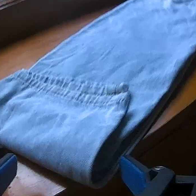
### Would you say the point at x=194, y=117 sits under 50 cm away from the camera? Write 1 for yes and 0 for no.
1

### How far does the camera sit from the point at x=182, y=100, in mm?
191 mm

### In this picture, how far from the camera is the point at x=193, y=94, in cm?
19.4 cm

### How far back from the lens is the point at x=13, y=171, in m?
0.114 m

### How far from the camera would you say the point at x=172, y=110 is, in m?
0.184 m

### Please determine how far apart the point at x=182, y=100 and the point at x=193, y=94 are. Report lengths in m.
0.015 m

